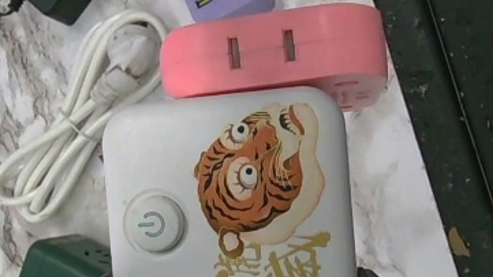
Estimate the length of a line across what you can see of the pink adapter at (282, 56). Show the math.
True span: about 5.4 cm
Edge pixels: (161, 56), (385, 56)
Apparent span = 385 - 161 = 224 px
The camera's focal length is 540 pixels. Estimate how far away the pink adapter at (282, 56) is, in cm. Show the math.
Distance = focal length * true span / apparent span = 540 * 5.4 / 224 = 13.0 cm
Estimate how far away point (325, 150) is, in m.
0.119
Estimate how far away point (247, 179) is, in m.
0.120
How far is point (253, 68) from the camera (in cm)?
12.4
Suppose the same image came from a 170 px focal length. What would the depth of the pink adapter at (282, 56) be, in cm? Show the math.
Distance = focal length * true span / apparent span = 170 * 5.4 / 224 = 4.1 cm
